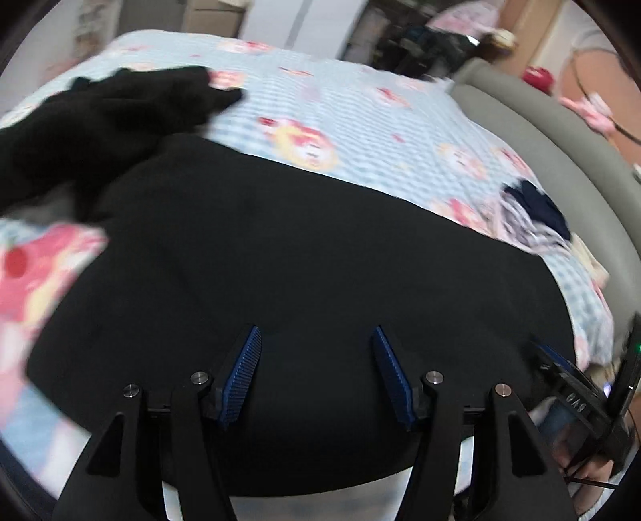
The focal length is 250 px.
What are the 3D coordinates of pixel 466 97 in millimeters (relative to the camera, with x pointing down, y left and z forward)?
(-943, -835, 940)

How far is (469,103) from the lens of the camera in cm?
92.3

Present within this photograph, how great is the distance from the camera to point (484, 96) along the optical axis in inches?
33.53

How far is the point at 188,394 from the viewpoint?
0.066 metres

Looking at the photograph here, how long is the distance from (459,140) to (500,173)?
179 millimetres

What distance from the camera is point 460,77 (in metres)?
0.961

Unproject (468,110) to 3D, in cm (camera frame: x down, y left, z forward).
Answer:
(-83.1, -80.8, 92.7)

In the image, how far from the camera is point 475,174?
0.551 metres

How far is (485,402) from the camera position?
0.210ft

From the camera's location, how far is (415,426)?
6.5 centimetres

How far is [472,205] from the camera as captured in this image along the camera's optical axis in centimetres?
48.7

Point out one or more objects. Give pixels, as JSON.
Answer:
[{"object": "black garment", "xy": [289, 261]}, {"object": "bed", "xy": [341, 116]}]
